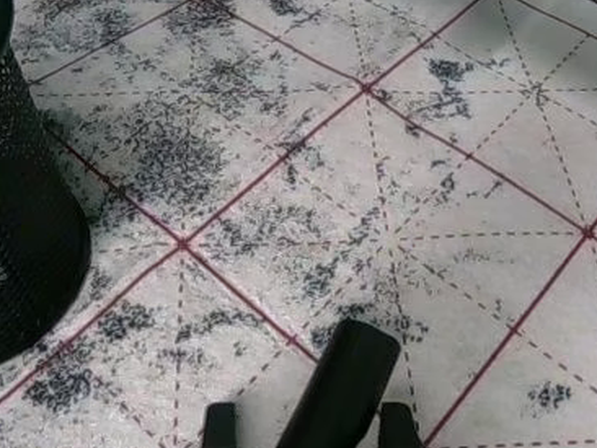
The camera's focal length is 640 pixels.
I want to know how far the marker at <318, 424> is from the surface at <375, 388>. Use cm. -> 1.9 cm
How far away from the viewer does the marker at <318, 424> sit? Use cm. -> 16.6 cm
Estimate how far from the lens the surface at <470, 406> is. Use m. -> 0.187 m
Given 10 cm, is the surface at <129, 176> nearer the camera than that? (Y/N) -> N
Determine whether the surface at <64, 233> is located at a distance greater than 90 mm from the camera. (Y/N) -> Y
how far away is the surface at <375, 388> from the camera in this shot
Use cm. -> 17.4 cm
